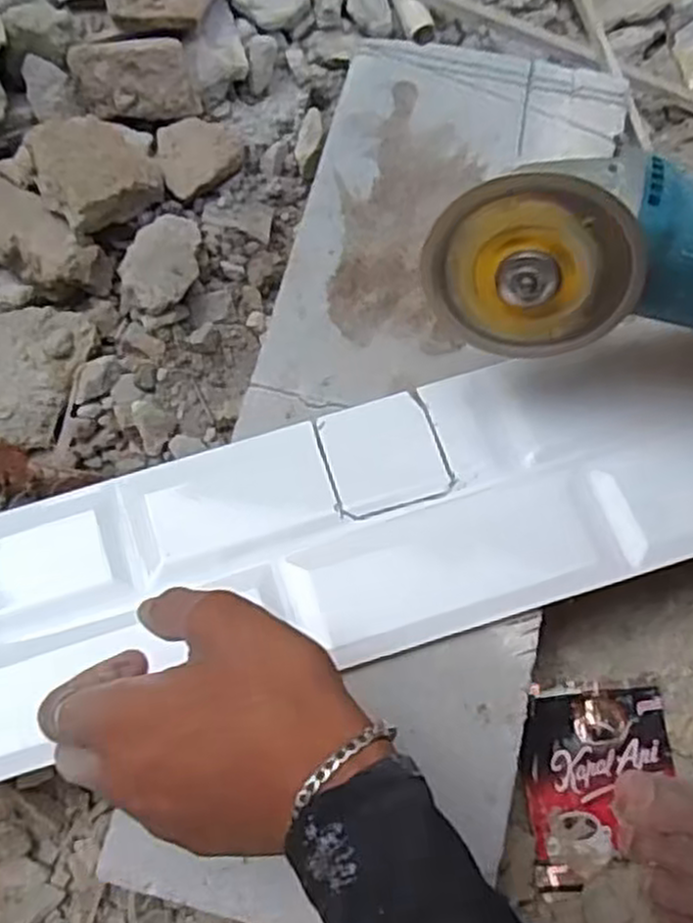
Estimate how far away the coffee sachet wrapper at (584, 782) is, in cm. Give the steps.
Edges: (580, 687), (580, 890)
Physical span ~ 12.1 cm
Span in the image = 890 - 687 = 203 px
Focal length ~ 780 px
Depth = focal length * physical span / span in the image = 780 * 12.1 / 203 = 46.5 cm
